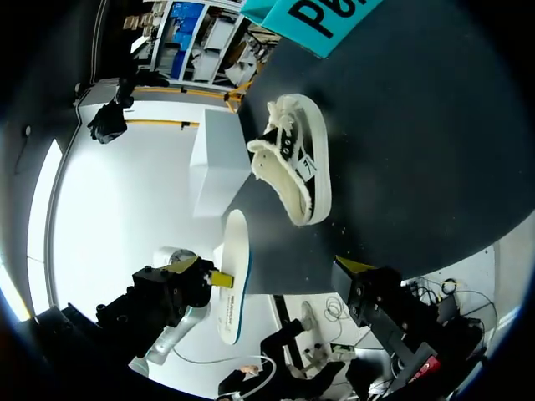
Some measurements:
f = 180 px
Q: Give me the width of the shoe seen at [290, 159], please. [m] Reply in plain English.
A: The shoe seen at [290, 159] has a width of 0.137 metres.
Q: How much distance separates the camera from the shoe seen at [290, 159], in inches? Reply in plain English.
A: From the lens, the shoe seen at [290, 159] is about 10.2 inches away.
